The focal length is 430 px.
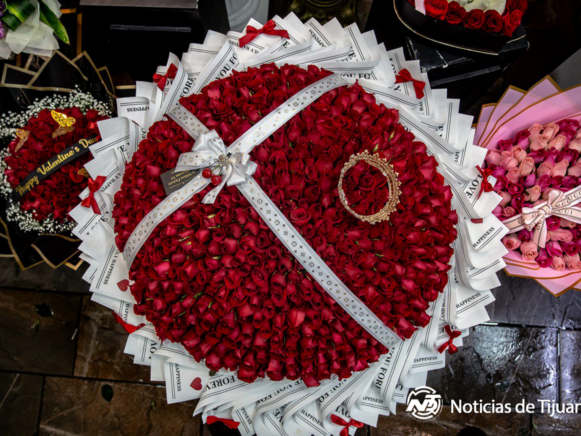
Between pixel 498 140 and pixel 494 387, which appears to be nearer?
pixel 498 140

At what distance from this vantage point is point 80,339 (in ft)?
8.44

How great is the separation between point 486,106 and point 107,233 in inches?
68.4

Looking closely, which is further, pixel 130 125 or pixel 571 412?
pixel 571 412

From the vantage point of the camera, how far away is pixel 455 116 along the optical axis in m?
1.66

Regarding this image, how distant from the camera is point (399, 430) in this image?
8.38 ft

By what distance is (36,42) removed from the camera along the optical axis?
1.84 meters

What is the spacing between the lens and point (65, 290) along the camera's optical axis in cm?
259

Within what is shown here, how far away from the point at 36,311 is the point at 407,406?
2.30m

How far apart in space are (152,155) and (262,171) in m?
0.40

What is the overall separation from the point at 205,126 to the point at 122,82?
60.0 inches

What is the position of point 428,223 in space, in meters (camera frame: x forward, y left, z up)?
(1.36, -0.43, -0.02)

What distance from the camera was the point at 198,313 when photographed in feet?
4.41

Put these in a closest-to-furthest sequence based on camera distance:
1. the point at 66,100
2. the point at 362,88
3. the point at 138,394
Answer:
the point at 362,88, the point at 66,100, the point at 138,394

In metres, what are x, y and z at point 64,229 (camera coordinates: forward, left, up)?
(2.11, 1.13, -0.06)

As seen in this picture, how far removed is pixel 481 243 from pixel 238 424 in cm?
112

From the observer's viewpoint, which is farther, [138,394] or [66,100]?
[138,394]

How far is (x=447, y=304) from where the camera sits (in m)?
1.61

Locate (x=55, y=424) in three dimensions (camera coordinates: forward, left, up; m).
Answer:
(2.56, 1.42, -1.25)

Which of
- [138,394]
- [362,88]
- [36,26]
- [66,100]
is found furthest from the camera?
[138,394]

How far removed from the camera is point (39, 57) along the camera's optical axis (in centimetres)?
221

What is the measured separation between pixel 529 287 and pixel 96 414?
2740mm

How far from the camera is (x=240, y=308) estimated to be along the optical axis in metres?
1.29
